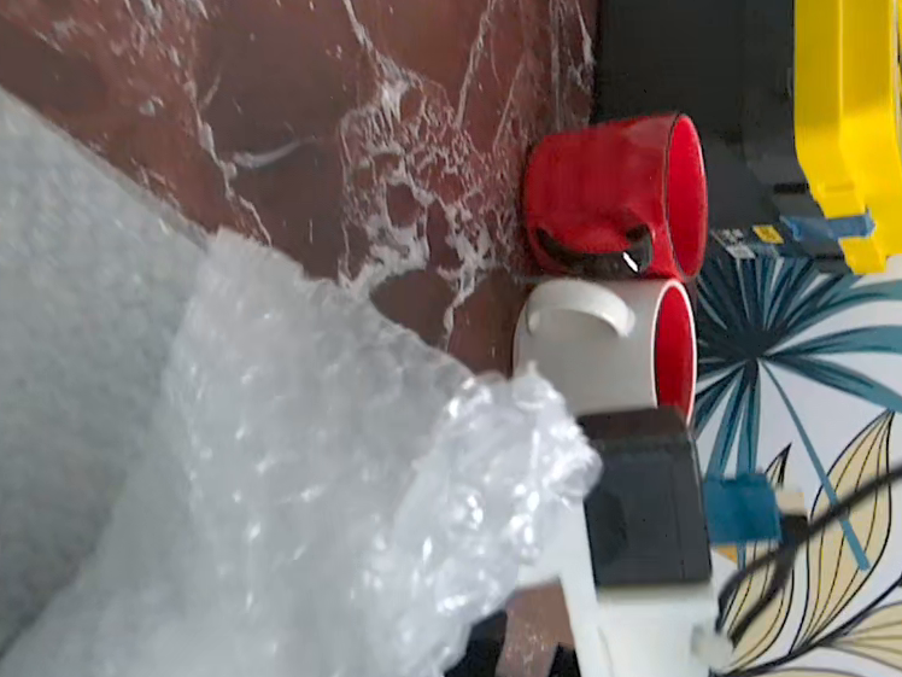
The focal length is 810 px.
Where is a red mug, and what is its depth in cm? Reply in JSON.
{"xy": [619, 197], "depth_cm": 43.2}
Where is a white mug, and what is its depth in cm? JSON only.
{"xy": [602, 333], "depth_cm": 42.4}
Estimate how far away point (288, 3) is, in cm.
31.1
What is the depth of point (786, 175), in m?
0.516
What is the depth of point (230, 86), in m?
0.287
